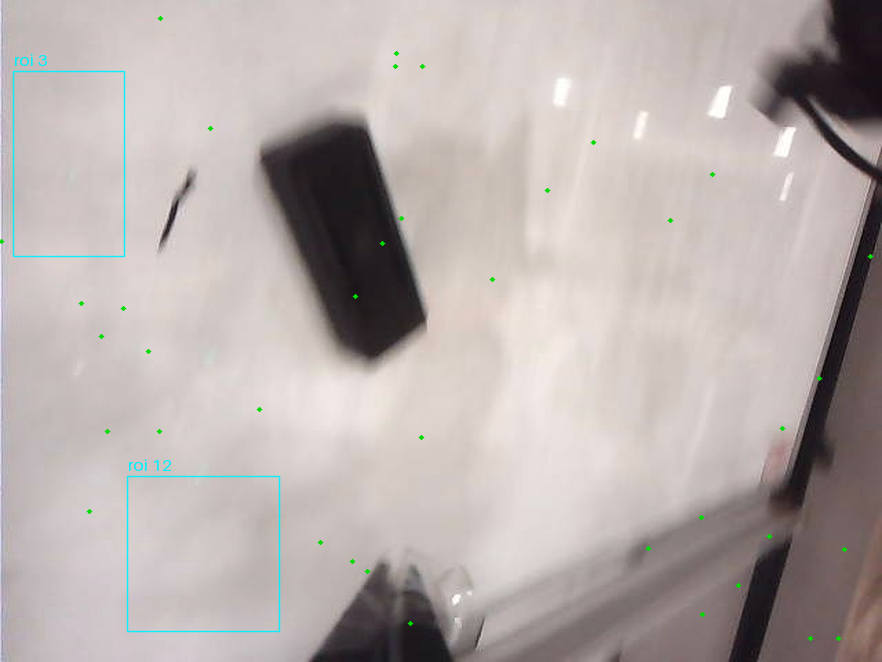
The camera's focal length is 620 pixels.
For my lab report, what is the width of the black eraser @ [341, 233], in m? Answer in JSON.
{"estimate_m": 0.054}
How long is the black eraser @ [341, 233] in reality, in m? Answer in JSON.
{"estimate_m": 0.126}
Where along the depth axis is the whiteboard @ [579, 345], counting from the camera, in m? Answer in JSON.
{"estimate_m": 0.527}
